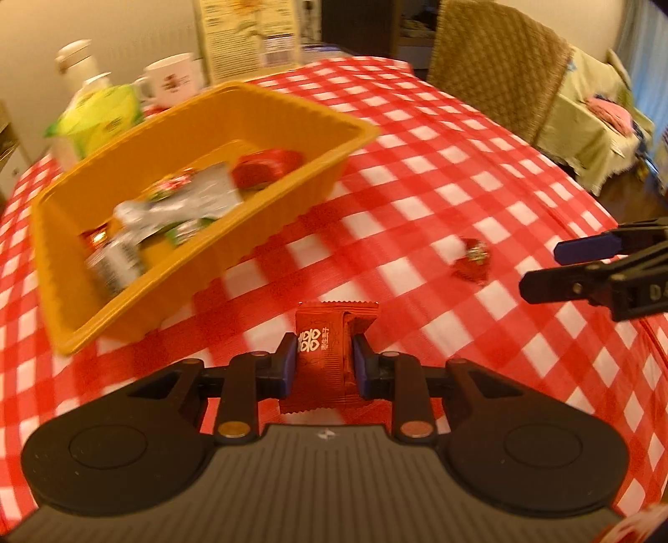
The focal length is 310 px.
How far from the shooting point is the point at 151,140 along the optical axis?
27.3 centimetres

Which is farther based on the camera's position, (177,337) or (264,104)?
(264,104)

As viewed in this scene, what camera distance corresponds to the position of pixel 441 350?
0.185 metres

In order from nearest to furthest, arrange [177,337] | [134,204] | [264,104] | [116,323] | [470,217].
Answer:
[116,323] < [177,337] < [134,204] < [470,217] < [264,104]

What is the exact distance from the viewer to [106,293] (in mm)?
205

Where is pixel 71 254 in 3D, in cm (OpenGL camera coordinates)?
(-22.3, 0.9, -20.6)

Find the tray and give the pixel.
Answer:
(288, 196)

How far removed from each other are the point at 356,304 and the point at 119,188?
275 millimetres

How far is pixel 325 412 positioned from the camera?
0.537 feet

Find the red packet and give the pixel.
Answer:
[330, 355]

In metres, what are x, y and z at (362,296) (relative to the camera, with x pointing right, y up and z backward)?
(0.026, -0.022, -0.212)

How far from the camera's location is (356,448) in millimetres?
55

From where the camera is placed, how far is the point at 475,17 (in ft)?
2.009

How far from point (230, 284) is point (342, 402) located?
127 mm

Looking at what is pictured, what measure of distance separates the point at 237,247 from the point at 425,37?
3.550 metres

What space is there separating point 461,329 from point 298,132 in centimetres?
22.7

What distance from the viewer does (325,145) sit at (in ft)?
0.879

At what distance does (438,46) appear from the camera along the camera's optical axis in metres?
0.759

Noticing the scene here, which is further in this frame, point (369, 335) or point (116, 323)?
point (369, 335)
